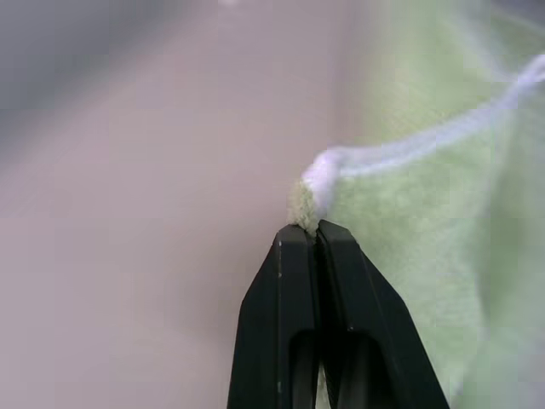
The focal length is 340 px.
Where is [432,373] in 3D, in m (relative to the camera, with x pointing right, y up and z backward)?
(0.027, -0.029, -0.057)

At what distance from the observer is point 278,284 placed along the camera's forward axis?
0.214 ft

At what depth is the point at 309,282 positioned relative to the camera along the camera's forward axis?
0.066 m

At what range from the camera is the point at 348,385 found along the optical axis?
64 millimetres

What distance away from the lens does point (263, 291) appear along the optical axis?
67 mm

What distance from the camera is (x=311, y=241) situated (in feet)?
0.266

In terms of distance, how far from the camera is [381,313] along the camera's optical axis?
62 millimetres

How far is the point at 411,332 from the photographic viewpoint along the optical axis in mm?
61

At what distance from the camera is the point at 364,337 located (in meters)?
0.059

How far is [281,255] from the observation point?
0.072 metres
